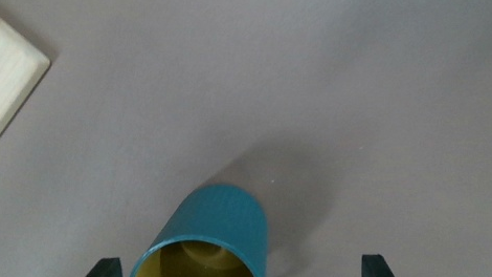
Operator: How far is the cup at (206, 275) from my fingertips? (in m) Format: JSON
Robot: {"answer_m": 0.150}
